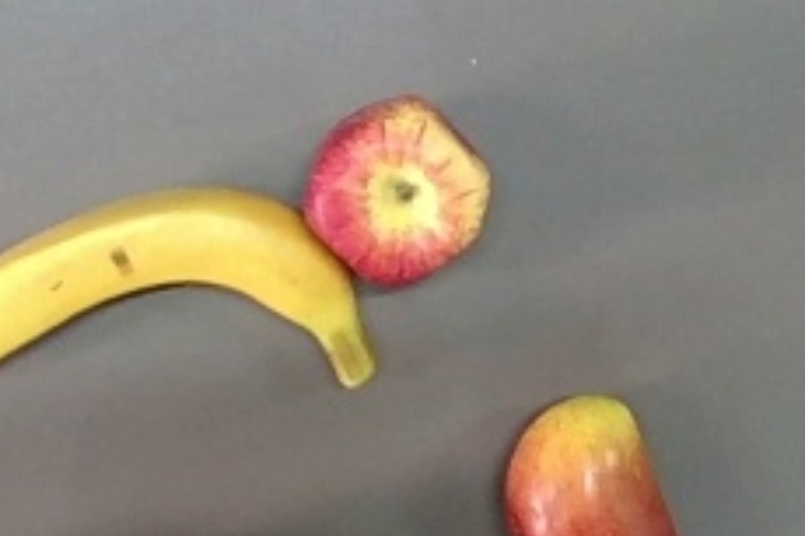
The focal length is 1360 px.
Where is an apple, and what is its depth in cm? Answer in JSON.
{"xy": [397, 183], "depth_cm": 49.4}
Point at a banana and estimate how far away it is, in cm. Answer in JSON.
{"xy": [173, 236], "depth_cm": 51.8}
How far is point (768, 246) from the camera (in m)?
0.565
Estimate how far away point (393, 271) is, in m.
0.502
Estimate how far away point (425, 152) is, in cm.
49.3
